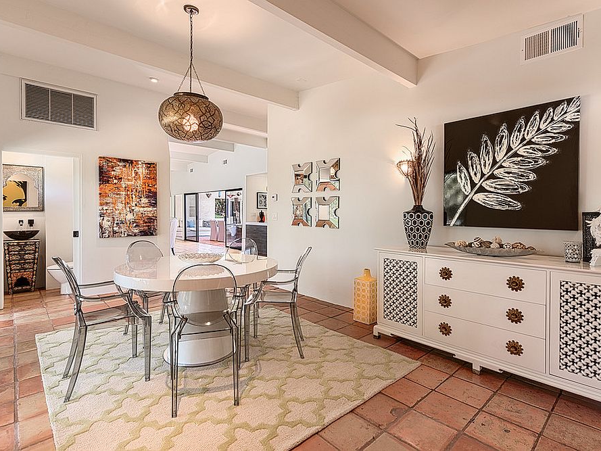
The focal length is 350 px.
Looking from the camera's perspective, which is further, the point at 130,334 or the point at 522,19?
the point at 130,334

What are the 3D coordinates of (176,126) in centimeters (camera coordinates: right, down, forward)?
(-97, -78, 275)

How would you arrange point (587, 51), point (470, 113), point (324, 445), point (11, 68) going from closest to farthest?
point (324, 445), point (587, 51), point (470, 113), point (11, 68)

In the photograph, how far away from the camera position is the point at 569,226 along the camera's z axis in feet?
8.67

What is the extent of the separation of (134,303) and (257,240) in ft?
18.8

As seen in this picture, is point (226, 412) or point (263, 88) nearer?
point (226, 412)

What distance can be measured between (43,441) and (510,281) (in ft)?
10.0

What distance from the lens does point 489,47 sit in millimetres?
3135

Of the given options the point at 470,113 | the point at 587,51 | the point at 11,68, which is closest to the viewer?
the point at 587,51

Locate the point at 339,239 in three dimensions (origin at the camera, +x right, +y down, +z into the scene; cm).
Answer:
(50, 18, 447)

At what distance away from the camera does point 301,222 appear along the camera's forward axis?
4.94 m

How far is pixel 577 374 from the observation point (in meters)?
2.20

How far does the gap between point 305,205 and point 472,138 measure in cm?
234

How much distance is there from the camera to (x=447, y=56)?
3420mm

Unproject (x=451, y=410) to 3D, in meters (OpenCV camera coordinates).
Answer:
(0.95, 1.16, 2.15)

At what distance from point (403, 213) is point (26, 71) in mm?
4768

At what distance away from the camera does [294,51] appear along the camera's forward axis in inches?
142

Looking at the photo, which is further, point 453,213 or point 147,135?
point 147,135

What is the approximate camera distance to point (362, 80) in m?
4.18

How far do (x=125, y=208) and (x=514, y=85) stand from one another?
4992 mm

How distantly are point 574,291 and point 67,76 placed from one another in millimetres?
5821

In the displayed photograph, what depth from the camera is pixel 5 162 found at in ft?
16.9

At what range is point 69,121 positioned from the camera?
4.65 metres
